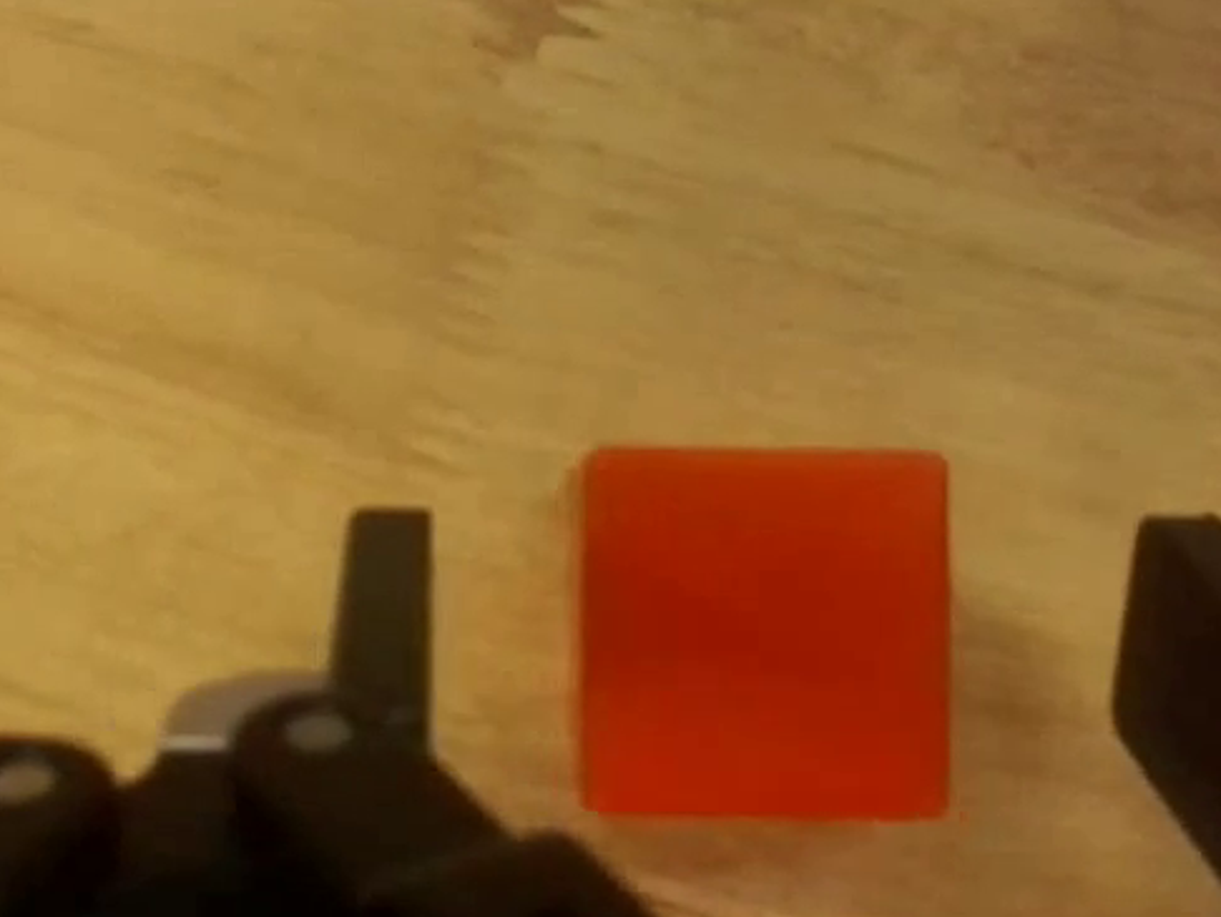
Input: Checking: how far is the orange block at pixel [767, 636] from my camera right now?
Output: Along the camera's viewing axis, the orange block at pixel [767, 636] is 163 mm out.
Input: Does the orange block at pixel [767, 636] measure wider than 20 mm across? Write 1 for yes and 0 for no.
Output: 1
